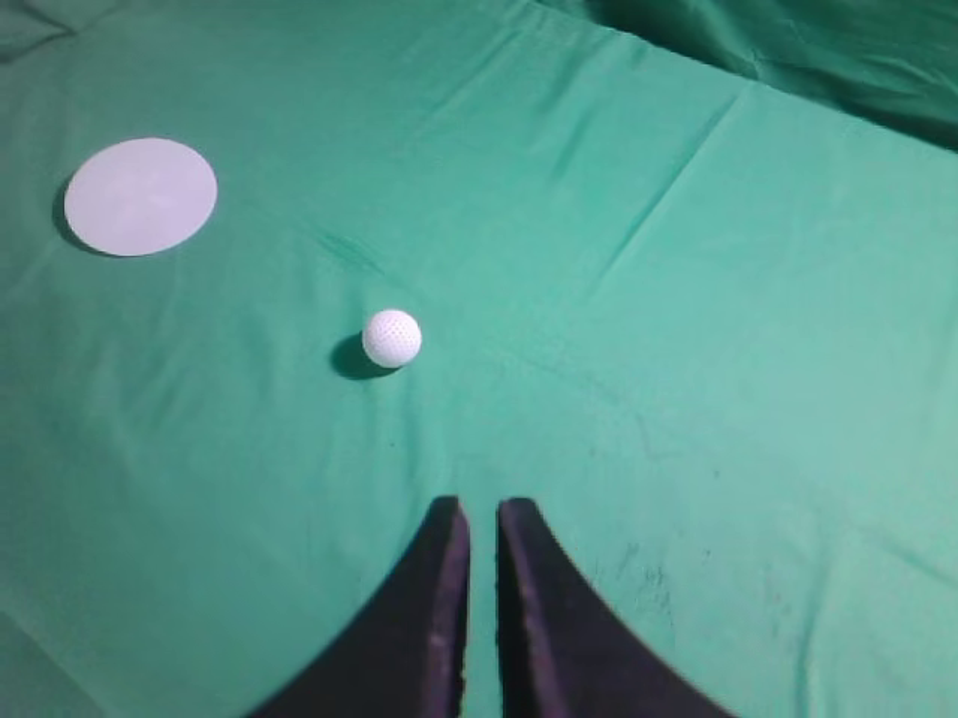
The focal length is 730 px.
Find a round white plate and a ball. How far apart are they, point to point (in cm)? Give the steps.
Round white plate: at (141, 195), depth ≈ 62.0 cm
Ball: at (391, 335), depth ≈ 49.4 cm
Offset across the image ≈ 25.3 cm
Depth offset = 62.0 - 49.4 = 12.6 cm
Total distance = √(offset across the image² + depth offset²) = √(25.3² + 12.6²) = 28.3 cm
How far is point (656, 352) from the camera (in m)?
0.519
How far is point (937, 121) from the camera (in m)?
0.635
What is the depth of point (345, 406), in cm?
50.8
